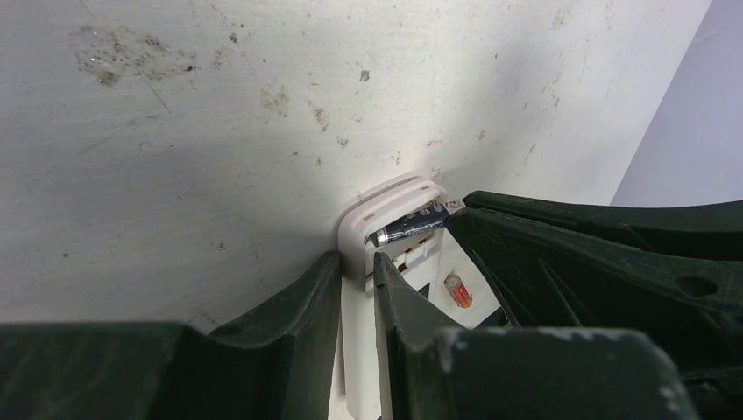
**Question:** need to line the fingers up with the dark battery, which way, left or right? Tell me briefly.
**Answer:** Should be right.

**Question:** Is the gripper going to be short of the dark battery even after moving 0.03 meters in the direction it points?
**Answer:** No.

